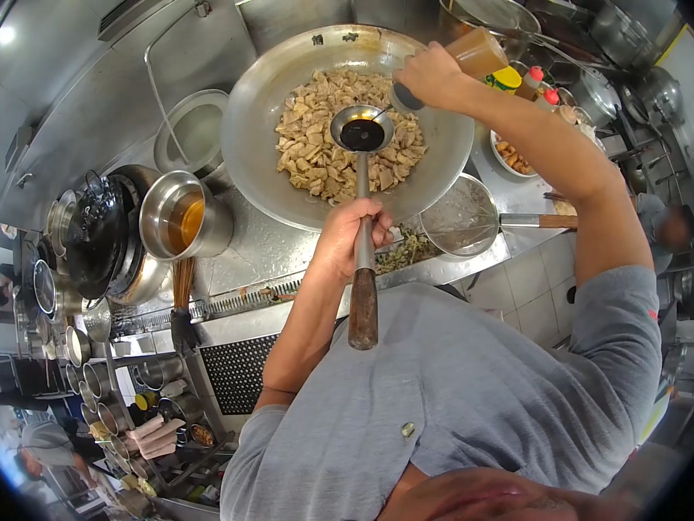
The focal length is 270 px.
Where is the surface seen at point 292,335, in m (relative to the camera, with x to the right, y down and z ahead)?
(-0.074, 0.104, 0.353)

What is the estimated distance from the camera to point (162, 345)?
70.5 centimetres

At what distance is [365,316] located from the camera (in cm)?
24.4

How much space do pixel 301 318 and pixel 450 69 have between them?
1.251 feet

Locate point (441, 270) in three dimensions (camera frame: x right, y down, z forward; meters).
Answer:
(0.242, 0.027, 0.655)

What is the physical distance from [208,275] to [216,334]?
197 millimetres

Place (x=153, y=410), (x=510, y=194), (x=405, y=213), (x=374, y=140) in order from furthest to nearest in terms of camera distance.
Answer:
1. (x=153, y=410)
2. (x=510, y=194)
3. (x=374, y=140)
4. (x=405, y=213)

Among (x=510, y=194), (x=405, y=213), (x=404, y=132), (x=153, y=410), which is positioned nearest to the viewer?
(x=405, y=213)

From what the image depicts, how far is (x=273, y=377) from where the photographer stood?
1.163ft

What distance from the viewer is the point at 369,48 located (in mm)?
532

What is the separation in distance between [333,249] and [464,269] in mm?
460

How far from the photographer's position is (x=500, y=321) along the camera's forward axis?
0.257m

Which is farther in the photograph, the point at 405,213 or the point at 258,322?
the point at 258,322

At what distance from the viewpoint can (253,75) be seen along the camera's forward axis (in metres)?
0.503

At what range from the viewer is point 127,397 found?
136.2 centimetres

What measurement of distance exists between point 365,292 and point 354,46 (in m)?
0.653

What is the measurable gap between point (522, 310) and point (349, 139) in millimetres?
1495

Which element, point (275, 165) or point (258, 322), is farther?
point (258, 322)

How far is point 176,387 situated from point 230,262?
0.980m

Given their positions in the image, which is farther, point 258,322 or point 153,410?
point 153,410

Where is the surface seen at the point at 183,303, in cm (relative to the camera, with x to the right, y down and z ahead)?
(-50.1, 14.2, 70.3)

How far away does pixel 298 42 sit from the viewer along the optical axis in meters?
0.508

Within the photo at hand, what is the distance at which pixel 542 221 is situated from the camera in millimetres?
581
